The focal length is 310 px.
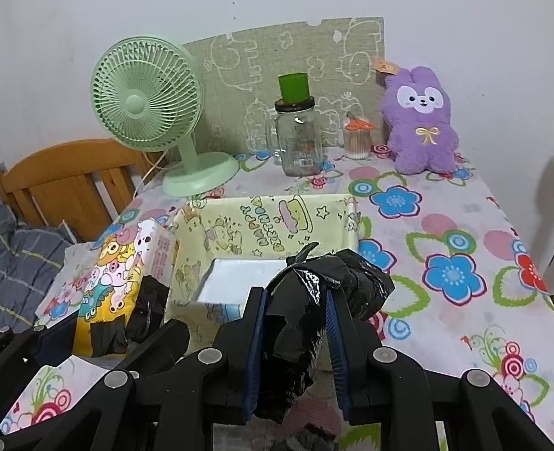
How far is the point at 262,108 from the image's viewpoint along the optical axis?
25.82 inches

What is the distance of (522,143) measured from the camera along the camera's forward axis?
0.557 meters

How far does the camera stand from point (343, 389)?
2.83 inches

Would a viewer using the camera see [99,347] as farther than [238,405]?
Yes

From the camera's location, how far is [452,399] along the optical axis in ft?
0.200

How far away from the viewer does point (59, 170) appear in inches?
32.54

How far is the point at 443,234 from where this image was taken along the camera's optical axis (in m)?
0.380

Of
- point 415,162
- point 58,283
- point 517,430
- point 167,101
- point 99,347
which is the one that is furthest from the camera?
point 58,283

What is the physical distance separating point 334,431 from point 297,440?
1.88 inches

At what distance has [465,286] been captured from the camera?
0.995 feet

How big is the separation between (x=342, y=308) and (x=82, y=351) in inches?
4.97

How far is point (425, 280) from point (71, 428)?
35.5 cm

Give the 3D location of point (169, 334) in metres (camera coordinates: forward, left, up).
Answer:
(0.125, 0.048, -0.048)

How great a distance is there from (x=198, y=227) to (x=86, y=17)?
0.697 meters

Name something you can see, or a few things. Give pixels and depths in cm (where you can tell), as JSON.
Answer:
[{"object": "green fan", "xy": [147, 111], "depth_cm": 45.3}, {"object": "toothpick holder", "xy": [357, 139], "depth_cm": 57.4}, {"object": "purple plush", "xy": [422, 122], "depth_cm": 48.5}, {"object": "floral table", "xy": [448, 267], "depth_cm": 33.2}, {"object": "glass jar", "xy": [299, 142]}, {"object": "crumpled black plastic bag", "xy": [312, 291], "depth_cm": 11.6}]

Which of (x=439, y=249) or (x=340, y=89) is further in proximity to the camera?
(x=340, y=89)

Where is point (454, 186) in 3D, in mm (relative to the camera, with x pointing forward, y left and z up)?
(467, -306, 66)

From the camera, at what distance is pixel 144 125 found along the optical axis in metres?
0.470
